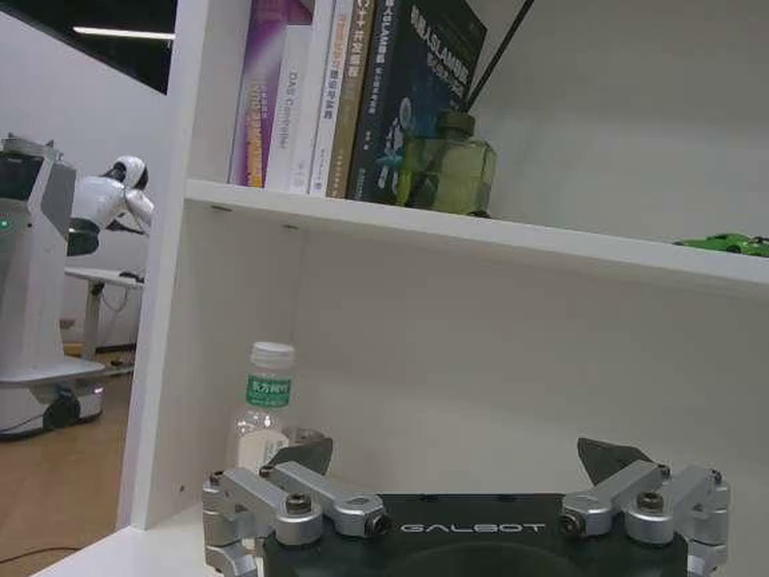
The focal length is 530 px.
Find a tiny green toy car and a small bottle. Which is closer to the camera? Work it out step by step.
Tiny green toy car: at (742, 243), depth: about 41.2 cm
Small bottle: at (449, 170), depth: about 52.9 cm
Compare the depths: 41.2 < 52.9
Closer to the camera: tiny green toy car
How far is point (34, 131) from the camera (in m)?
3.336
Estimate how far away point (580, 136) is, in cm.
61.6
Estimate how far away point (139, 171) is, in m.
2.858
